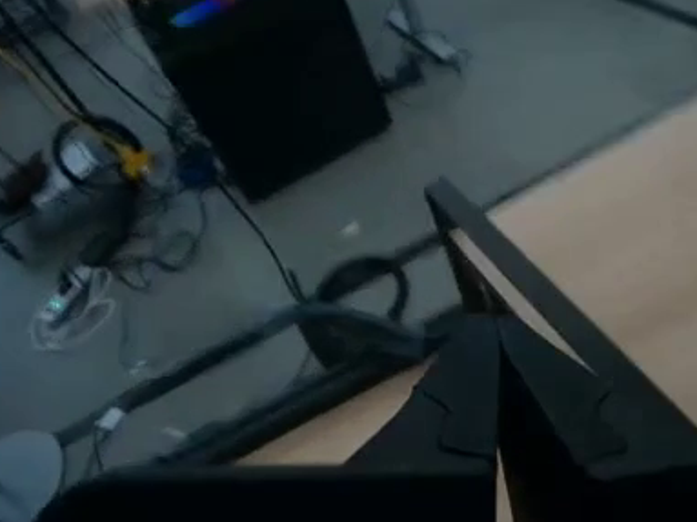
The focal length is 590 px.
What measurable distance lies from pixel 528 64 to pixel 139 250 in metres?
1.584

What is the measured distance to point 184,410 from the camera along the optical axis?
157.7cm

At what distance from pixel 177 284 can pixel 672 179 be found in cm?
185.2

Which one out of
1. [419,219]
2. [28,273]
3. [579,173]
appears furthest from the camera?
[28,273]

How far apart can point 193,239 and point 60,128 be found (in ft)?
2.091

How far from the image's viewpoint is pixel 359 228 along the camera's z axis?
183.6cm

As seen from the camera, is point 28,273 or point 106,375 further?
point 28,273

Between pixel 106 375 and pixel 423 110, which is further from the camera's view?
pixel 423 110

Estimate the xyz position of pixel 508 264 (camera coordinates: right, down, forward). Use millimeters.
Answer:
(61, 1, 218)

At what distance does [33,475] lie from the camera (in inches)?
62.02

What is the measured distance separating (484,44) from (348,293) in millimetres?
1374

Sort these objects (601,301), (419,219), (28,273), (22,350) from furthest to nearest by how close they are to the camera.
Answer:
(28,273) > (22,350) > (419,219) > (601,301)

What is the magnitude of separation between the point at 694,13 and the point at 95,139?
227.5cm

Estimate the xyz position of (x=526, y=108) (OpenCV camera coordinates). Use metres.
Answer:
(0.620, -0.533, 1.972)

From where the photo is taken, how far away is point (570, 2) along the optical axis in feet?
7.873

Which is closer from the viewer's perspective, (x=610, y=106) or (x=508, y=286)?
(x=508, y=286)

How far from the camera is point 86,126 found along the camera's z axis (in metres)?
2.259

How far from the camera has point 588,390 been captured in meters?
0.071

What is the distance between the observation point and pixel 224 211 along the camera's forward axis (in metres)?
2.180

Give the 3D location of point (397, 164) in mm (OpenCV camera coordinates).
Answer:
(172, -329, 2005)

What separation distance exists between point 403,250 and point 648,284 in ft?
4.860

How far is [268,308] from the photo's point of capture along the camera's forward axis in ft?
5.673

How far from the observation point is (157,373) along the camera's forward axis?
1710mm
